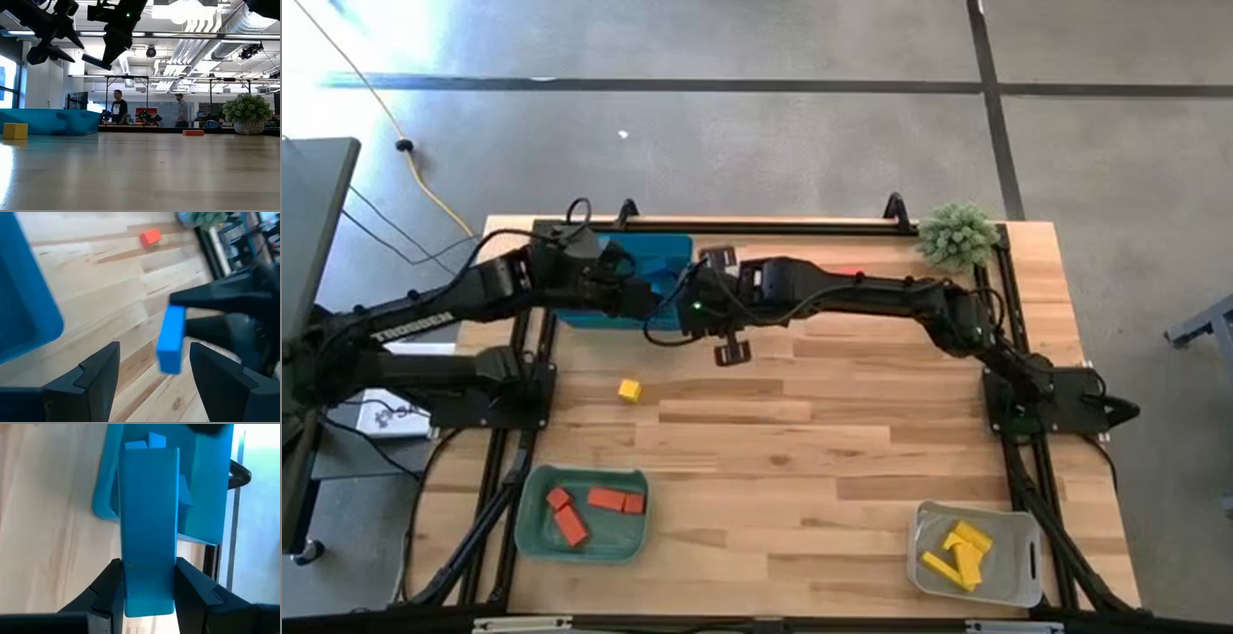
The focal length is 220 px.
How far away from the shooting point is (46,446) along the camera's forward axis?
25.2 centimetres

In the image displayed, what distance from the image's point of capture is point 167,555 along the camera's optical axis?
93 millimetres

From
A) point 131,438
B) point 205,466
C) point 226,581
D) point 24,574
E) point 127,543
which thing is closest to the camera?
point 127,543

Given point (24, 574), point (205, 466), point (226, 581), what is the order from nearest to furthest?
point (24, 574)
point (205, 466)
point (226, 581)

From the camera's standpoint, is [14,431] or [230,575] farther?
[230,575]

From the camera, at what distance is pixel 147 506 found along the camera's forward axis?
0.09 metres

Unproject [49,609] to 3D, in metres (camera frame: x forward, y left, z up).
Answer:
(0.247, 0.105, -0.094)

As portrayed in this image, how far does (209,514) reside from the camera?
0.34 meters

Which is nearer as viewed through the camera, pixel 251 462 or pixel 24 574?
pixel 24 574

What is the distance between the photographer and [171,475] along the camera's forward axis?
8.7 cm

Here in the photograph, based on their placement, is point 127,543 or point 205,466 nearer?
point 127,543

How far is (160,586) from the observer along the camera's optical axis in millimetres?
96

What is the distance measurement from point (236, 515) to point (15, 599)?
190.5 centimetres

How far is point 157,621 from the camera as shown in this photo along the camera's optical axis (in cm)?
33.4

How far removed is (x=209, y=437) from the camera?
1.259 feet

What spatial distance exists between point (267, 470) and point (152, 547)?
2.48 m

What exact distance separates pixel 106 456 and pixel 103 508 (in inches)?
2.69

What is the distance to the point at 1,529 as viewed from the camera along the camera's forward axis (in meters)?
0.22

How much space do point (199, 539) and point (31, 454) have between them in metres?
0.26

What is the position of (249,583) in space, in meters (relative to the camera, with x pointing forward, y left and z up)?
(1.937, -0.931, -0.463)

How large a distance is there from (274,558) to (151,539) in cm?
247.1

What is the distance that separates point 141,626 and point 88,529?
6.35 inches

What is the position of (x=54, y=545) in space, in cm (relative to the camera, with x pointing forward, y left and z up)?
(25.3, 10.1, -1.9)
